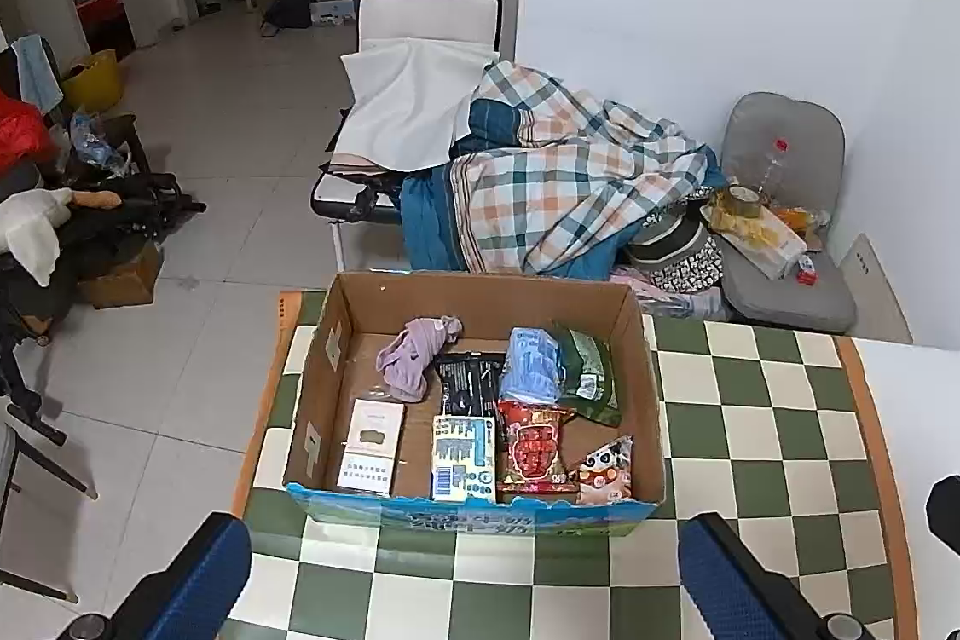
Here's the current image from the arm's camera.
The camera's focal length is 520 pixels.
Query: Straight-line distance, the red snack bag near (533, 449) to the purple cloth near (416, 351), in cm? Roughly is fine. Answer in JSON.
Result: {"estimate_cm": 17}
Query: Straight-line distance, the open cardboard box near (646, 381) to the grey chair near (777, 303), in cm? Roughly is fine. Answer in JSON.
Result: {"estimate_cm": 86}
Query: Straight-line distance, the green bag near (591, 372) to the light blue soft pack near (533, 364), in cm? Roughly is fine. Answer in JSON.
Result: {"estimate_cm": 7}
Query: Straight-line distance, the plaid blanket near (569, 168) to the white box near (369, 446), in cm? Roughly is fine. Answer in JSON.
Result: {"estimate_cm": 86}
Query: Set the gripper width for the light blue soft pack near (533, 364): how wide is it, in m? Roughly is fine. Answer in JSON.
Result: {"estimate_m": 0.06}
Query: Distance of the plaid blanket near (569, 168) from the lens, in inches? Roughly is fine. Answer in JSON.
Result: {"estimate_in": 44}
